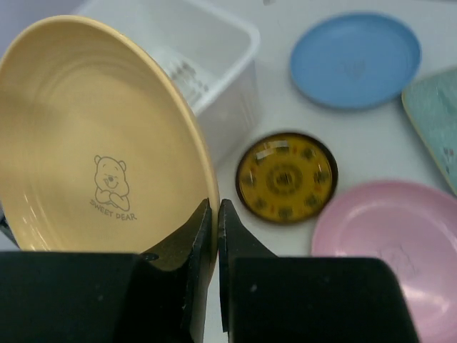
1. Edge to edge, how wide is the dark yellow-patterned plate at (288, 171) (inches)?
5.6 inches
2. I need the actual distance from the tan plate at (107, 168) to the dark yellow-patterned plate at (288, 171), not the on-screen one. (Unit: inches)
11.0 inches
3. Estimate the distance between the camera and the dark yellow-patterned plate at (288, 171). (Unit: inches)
16.1 inches
